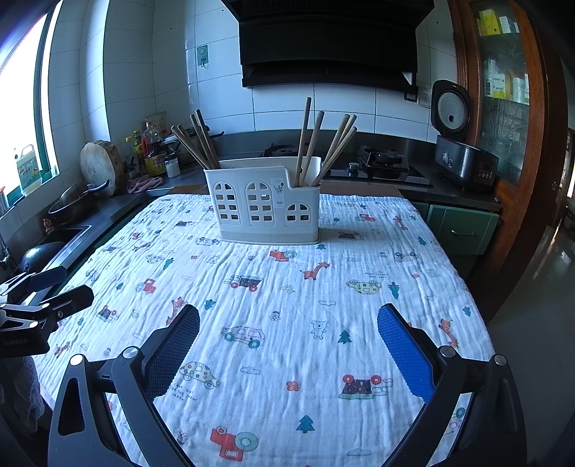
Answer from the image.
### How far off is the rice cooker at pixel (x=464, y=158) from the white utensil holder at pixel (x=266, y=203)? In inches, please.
About 33.5 inches.

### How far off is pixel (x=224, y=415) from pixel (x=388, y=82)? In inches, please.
About 50.4 inches.

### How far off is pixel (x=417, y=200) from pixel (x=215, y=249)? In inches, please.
About 26.4 inches.

